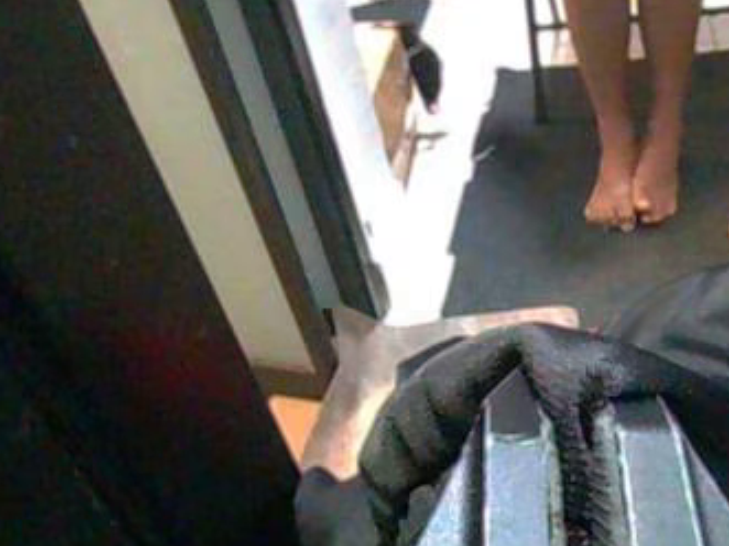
Out of the spot at pixel (595,529) and the spot at pixel (399,247), which is closer in? Reply in plain English. -> Of the two, the spot at pixel (595,529) and the spot at pixel (399,247), the one nearest the camera is the spot at pixel (595,529).
Out of the spot at pixel (719,496) and the spot at pixel (364,252), which is closer in? Reply in plain English. -> Of the two, the spot at pixel (719,496) and the spot at pixel (364,252), the one nearest the camera is the spot at pixel (719,496).
Out of the spot at pixel (362,177) and the spot at pixel (382,111), which is closer in? Reply in plain English. -> Of the two, the spot at pixel (362,177) and the spot at pixel (382,111), the one nearest the camera is the spot at pixel (362,177).
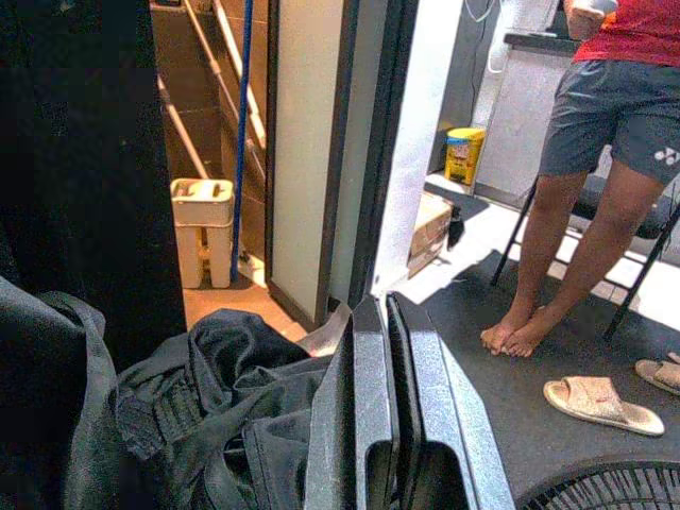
Out of the spot at pixel (619,108) and the spot at pixel (668,361), which is closer in? Reply in plain English. -> Of the two, the spot at pixel (619,108) and the spot at pixel (668,361), the one nearest the camera is the spot at pixel (619,108).
Out of the spot at pixel (243,123) and the spot at pixel (350,19), which is closer in? Reply in plain English. -> Of the two, the spot at pixel (243,123) and the spot at pixel (350,19), the one nearest the camera is the spot at pixel (350,19).
Out of the spot at pixel (97,153) and the spot at pixel (657,386), which is closer in? Reply in plain English. -> Of the two, the spot at pixel (97,153) and the spot at pixel (657,386), the one nearest the camera is the spot at pixel (97,153).
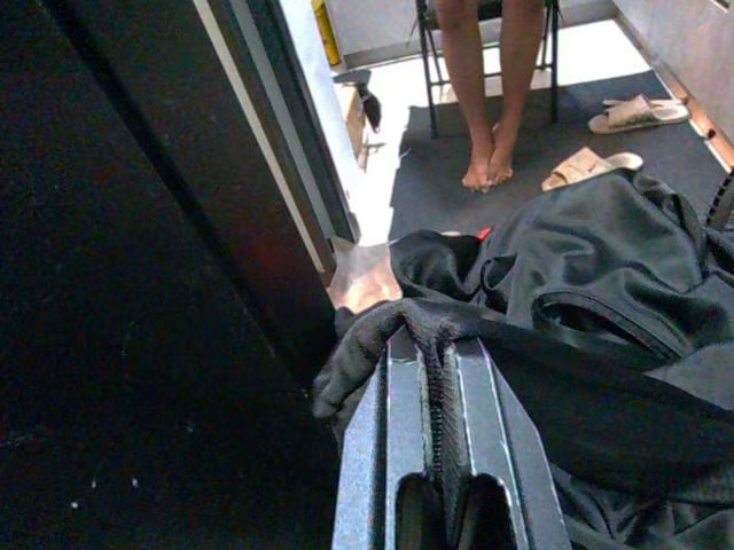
Out of the spot at pixel (461,248) and the spot at pixel (196,224), which is closer in? Reply in plain English. -> Of the two, the spot at pixel (461,248) and the spot at pixel (196,224), the one nearest the camera is the spot at pixel (196,224).
Out of the spot at pixel (263,425) and the spot at pixel (322,235), which is closer in? Reply in plain English. -> Of the two, the spot at pixel (263,425) and the spot at pixel (322,235), the one nearest the camera is the spot at pixel (263,425).
Out of the spot at pixel (322,80) and the spot at pixel (442,272), which is closer in? Reply in plain English. -> Of the two, the spot at pixel (322,80) and the spot at pixel (442,272), the one nearest the camera is the spot at pixel (442,272).
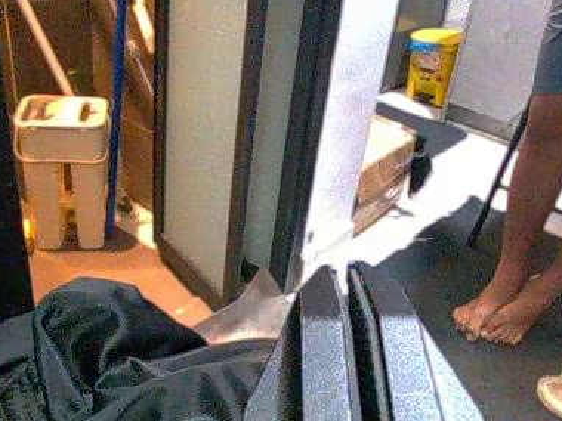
Out of the spot at pixel (543,90) and the spot at pixel (416,223), which is closer in? Reply in plain English. -> Of the two, the spot at pixel (543,90) and the spot at pixel (416,223), the one nearest the camera is the spot at pixel (543,90).
Out of the spot at pixel (388,340) and the spot at pixel (198,152), which is closer in? Reply in plain English. -> Of the two, the spot at pixel (388,340) and the spot at pixel (198,152), the one nearest the camera is the spot at pixel (388,340).
